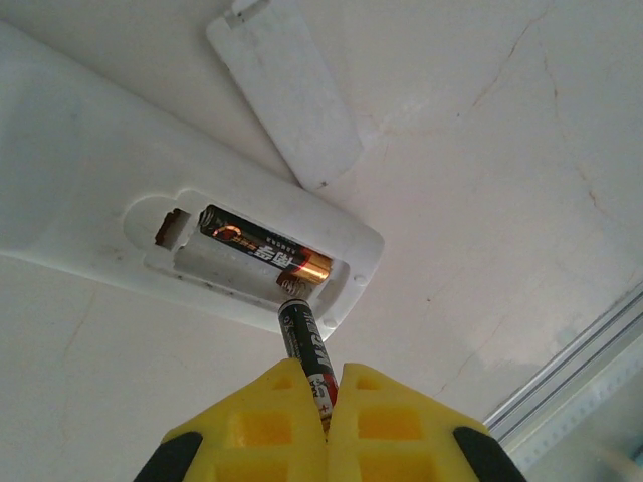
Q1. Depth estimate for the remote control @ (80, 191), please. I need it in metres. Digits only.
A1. 0.092

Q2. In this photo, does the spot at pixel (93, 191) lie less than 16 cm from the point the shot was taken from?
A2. Yes

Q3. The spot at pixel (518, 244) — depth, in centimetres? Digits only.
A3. 20.4

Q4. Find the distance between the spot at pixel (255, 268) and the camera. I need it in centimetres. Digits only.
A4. 12.3

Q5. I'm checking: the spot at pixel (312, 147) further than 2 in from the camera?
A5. Yes

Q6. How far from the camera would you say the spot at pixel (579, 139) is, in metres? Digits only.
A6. 0.185

